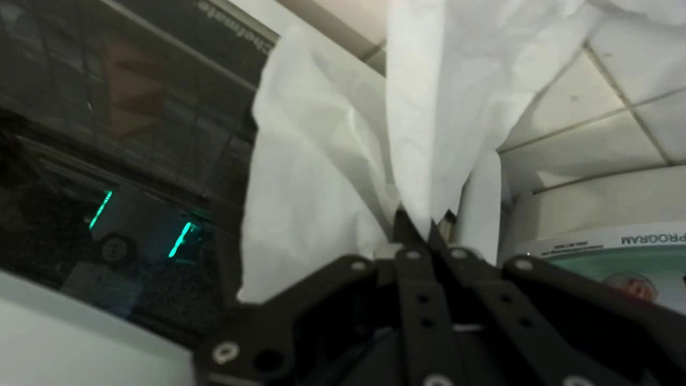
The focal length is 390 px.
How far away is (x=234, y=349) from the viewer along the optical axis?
8.6cm

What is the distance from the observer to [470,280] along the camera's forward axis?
10.9 cm

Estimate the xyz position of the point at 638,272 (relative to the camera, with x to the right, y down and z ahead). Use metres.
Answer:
(0.147, 0.039, 0.197)

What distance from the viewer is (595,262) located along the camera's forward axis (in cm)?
21.2

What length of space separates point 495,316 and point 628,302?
1.62 inches

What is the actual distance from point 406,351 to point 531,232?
0.219 metres

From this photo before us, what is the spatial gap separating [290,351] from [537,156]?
22.7 centimetres

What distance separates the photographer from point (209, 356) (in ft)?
0.276

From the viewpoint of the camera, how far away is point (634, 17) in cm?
17.1

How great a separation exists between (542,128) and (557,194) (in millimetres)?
56

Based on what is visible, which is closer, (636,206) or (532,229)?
(636,206)

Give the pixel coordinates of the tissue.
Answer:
(311, 177)

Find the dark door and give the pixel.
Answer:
[161,108]

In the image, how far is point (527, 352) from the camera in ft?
0.255

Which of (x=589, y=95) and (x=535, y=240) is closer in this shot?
(x=589, y=95)

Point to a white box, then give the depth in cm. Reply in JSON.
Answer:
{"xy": [600, 199], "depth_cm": 24.1}

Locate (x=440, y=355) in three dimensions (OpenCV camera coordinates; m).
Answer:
(0.018, 0.031, 0.076)

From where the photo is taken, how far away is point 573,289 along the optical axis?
0.108 metres

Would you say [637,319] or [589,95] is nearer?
[637,319]

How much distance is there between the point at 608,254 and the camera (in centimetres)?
20.8
